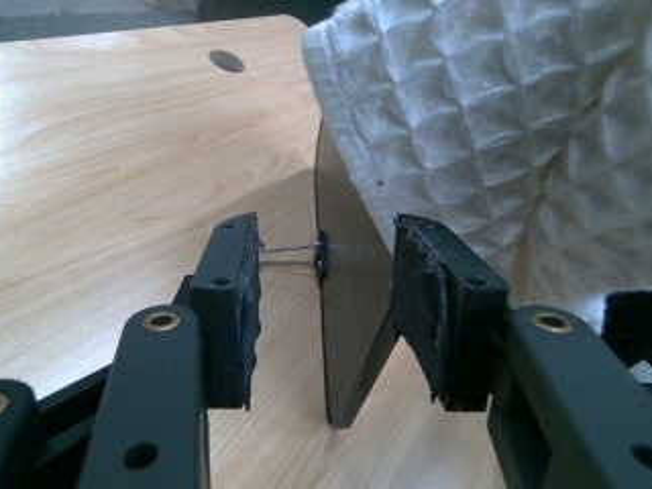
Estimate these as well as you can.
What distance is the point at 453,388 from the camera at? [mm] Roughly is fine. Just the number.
82

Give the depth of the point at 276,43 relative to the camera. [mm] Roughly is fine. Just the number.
658

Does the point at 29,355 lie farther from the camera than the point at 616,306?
No.

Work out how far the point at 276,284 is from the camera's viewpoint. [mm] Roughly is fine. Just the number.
371

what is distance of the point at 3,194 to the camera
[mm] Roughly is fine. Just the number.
300

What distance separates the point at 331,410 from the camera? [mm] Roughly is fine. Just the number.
303

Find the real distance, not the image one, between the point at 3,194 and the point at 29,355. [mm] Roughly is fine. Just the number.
132

